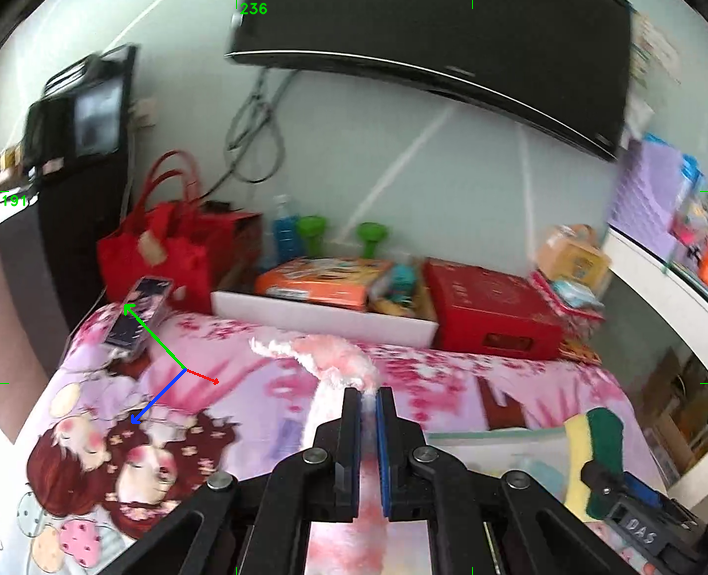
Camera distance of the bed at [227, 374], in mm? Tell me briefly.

That's 394 millimeters.

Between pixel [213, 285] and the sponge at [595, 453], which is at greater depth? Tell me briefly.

Probably pixel [213, 285].

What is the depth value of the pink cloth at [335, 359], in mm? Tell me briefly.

130 millimeters from the camera.

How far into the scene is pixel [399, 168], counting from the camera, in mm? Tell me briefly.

Looks like 698 millimeters.

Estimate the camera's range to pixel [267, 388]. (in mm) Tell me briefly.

388 millimeters, roughly.

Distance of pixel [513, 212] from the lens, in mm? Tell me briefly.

It's 734 millimeters away.

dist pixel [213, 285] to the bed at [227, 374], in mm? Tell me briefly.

I get 188 millimeters.

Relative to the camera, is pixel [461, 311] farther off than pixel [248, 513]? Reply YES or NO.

YES.

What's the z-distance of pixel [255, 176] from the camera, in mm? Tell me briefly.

Approximately 703 millimeters.

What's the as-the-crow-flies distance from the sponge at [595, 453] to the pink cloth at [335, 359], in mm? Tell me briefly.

It's about 201 millimeters.

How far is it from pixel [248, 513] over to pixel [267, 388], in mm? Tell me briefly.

Close to 351 millimeters.

